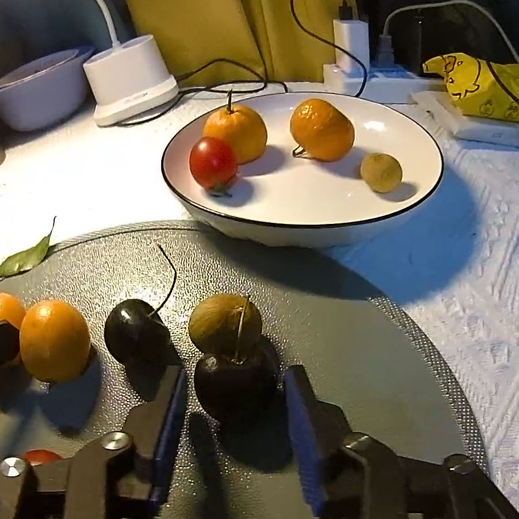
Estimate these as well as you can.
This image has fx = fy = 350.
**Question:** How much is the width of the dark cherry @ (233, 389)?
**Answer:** about 2.8cm

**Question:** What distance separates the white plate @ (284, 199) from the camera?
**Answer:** about 20.3cm

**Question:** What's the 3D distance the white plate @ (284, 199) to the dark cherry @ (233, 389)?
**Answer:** about 12.8cm

